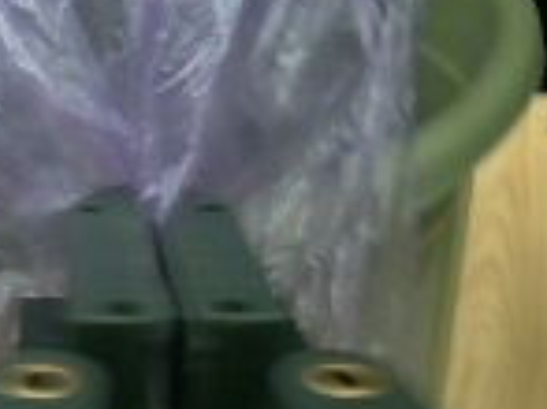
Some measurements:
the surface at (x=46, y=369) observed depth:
7.3 centimeters.
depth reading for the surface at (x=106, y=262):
9.3 centimeters.
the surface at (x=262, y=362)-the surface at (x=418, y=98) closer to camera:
The surface at (x=262, y=362).
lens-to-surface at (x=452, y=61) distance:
24.1 centimeters.
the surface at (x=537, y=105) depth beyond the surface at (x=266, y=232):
43.0 centimeters.
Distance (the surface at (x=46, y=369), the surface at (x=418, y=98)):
20.5 centimeters.
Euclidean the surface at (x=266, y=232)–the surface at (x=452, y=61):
12.6 centimeters.
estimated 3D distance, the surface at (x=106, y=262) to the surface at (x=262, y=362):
2.2 centimeters.
